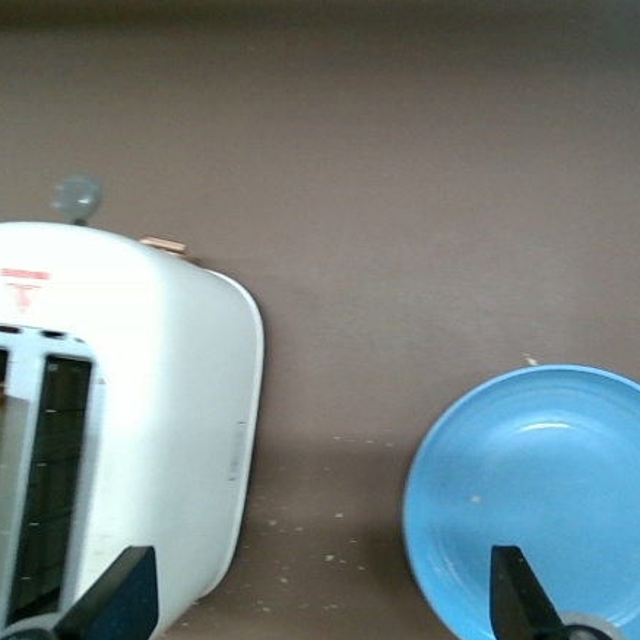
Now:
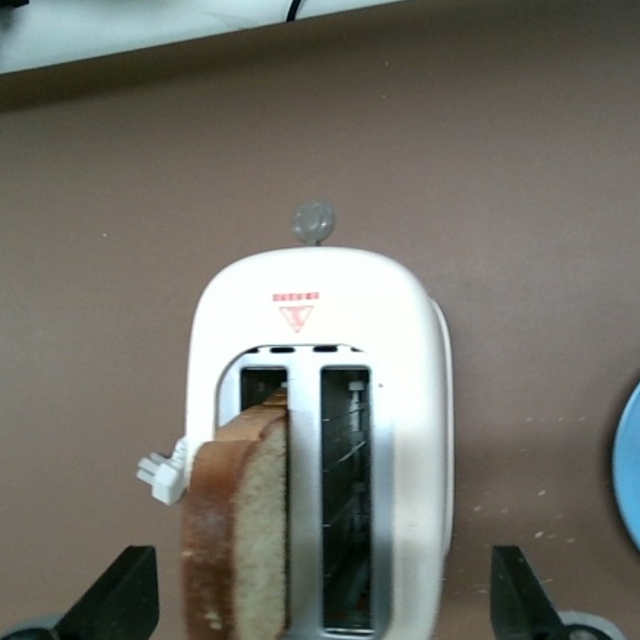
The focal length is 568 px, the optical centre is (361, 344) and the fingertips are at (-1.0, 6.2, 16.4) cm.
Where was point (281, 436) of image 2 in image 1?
out of view
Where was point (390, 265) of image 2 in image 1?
[143, 253]
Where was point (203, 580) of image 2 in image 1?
out of view
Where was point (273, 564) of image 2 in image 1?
out of view
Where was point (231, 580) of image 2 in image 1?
out of view
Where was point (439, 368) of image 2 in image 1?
[175, 373]
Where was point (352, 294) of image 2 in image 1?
[84, 280]
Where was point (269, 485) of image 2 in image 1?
out of view
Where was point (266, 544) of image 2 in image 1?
out of view
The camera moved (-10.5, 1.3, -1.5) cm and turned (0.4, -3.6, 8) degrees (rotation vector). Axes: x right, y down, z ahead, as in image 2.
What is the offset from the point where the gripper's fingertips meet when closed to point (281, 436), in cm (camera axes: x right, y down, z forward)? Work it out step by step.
Match in image 1: out of view, so can't triangulate
Estimated depth ≈ 27.1 cm
Right of the camera = (x − centre x) × depth / focal length = (281 − 361) × 27.1 / 568 = -3.8 cm
Down from the camera = (y − centre y) × depth / focal length = (436 − 344) × 27.1 / 568 = 4.4 cm
Offset = (right, down, depth) − fingertips = (-3.8, 4.4, 27.1) − (-1.0, 6.2, 16.4) = (-2.8, -1.8, 10.7) cm
If I closed now, would that point be between the fingertips? no
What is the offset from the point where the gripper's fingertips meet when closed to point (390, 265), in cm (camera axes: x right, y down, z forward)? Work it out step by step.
Match in image 1: (143, 253)
Lens distortion: small
With the camera's turn undone = (143, 253) rotated by (-0.4, 3.6, -8) degrees = (173, 287)
Shift in x = 173 − 390 = -217 px
Pixels from centre = 173 − 361 = -188 px
Depth = (focal length × move right − pixels from centre × move ahead) / shift = (568 × (-10.5) − (-188) × (-1.5)) / (-217) = (-5964 − 282) / (-217) = -6246 / (-217) = 28.8 cm
Right of the camera = (x − centre x) × depth / focal length = (390 − 361) × 28.8 / 568 = 1.5 cm
Down from the camera = (y − centre y) × depth / focal length = (265 − 344) × 28.8 / 568 = -4.0 cm
Offset = (right, down, depth) − fingertips = (1.5, -4.0, 28.8) − (-1.0, 6.2, 16.4) = (2.5, -10.2, 12.4) cm
If I closed now, would that point be between the fingertips? no
